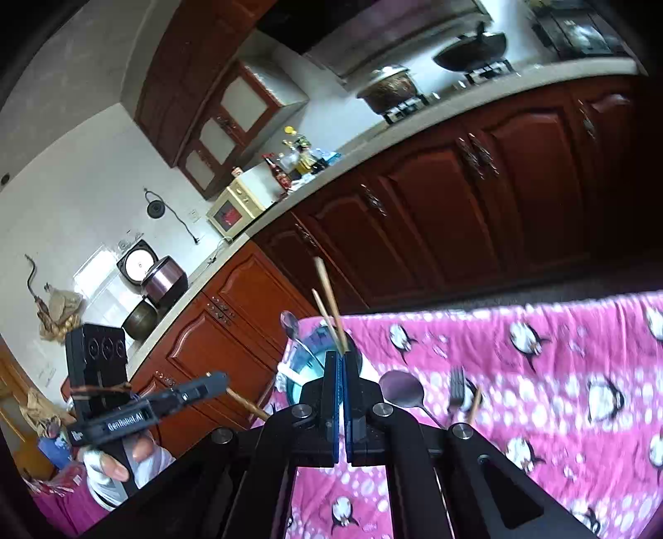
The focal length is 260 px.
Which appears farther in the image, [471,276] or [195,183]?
[195,183]

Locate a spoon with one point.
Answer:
[400, 392]

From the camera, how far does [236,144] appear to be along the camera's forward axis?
1.251 metres

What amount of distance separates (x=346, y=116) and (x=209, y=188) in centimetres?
110.0

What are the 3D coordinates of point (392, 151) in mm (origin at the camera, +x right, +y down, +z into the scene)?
(190, -467, 729)

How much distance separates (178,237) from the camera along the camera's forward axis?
5.057 ft

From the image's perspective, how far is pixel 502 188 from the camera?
0.636 metres

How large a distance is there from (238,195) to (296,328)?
1.363 m

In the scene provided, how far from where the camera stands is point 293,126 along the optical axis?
1.322 m

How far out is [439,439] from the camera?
64 millimetres

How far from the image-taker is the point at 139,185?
1.327m

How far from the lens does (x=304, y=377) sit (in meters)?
0.353

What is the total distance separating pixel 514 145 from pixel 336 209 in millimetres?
724

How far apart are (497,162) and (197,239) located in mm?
1831

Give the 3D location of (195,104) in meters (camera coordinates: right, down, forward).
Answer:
(-0.827, -1.132, 1.036)

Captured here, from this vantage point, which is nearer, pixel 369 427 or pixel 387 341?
pixel 369 427

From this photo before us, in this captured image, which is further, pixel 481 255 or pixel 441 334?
pixel 481 255

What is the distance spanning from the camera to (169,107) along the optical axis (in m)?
1.076
